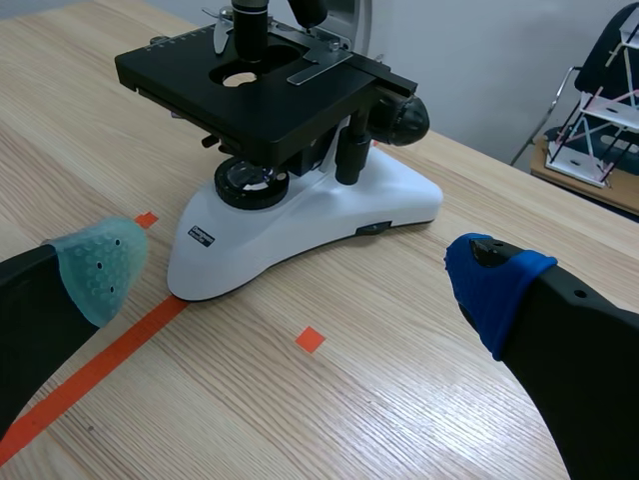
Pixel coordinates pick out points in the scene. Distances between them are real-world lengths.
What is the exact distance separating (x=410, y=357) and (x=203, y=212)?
22.0cm

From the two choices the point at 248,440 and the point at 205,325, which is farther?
the point at 205,325

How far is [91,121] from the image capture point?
1.659 ft

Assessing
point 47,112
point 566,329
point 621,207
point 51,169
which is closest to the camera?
point 566,329

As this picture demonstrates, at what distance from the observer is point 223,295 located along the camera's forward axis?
358 mm

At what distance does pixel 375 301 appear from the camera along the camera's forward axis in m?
0.375

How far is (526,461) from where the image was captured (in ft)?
0.962

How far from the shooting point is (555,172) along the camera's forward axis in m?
1.067

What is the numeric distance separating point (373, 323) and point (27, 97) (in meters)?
0.551

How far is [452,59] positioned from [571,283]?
1.375 meters

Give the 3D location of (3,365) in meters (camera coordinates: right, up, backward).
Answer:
(-0.062, -0.024, -0.074)

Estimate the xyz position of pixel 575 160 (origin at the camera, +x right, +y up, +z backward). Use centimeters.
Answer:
(70.3, 21.8, -108.7)

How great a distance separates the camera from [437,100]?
1371 millimetres

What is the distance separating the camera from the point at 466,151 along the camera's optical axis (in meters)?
0.568

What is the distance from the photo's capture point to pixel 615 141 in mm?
1082

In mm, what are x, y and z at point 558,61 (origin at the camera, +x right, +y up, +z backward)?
(712, 540, -1180)

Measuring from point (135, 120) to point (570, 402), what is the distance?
1.870 ft

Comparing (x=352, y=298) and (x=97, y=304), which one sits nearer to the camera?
(x=97, y=304)

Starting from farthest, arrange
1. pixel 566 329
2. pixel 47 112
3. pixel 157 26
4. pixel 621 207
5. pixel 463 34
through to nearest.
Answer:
pixel 463 34, pixel 621 207, pixel 157 26, pixel 47 112, pixel 566 329

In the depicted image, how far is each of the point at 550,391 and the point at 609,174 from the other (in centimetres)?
126.3

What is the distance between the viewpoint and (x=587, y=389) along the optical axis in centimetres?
7.1

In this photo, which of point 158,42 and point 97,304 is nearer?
point 97,304

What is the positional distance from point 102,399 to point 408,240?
0.319 meters
